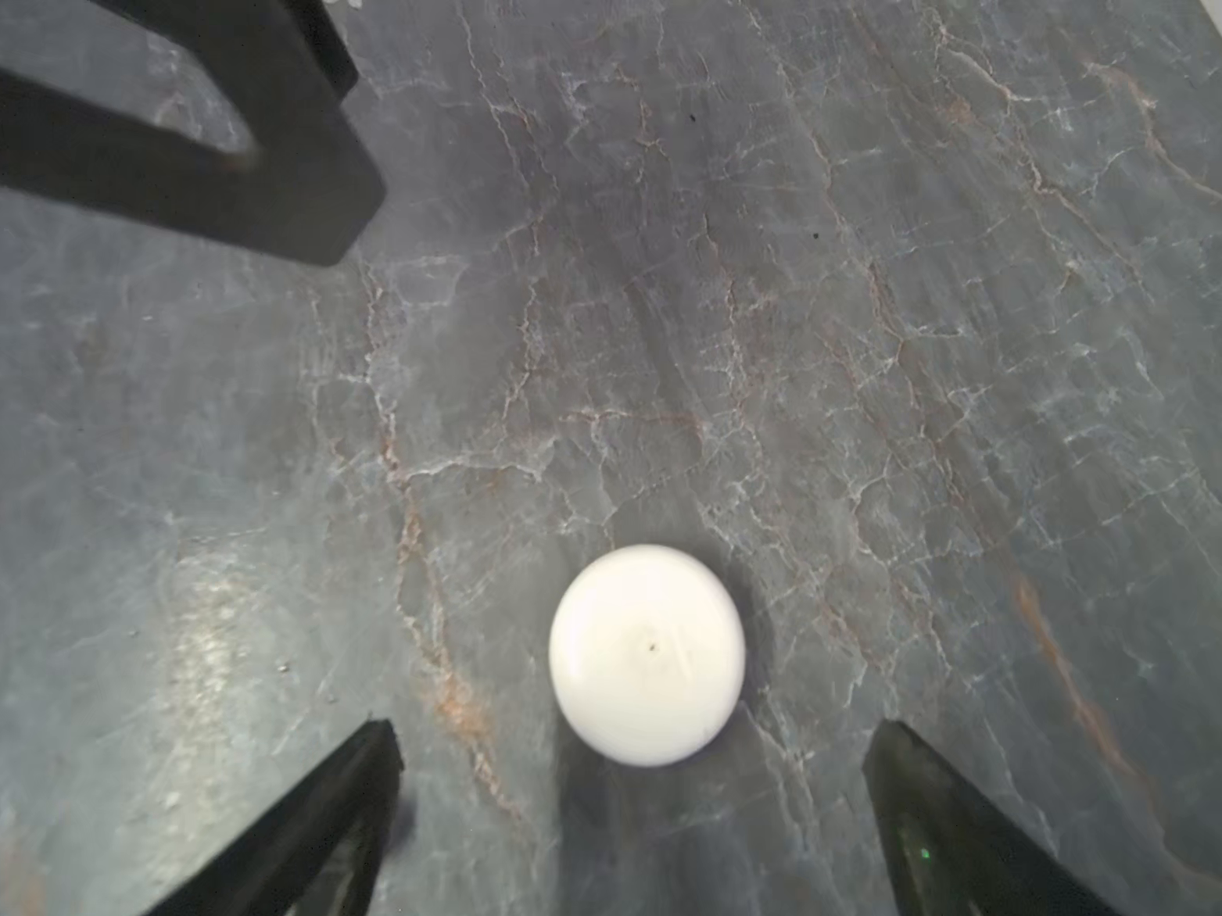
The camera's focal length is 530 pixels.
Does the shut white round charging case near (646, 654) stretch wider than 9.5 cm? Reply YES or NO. NO
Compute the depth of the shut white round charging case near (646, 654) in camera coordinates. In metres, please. 0.129 m
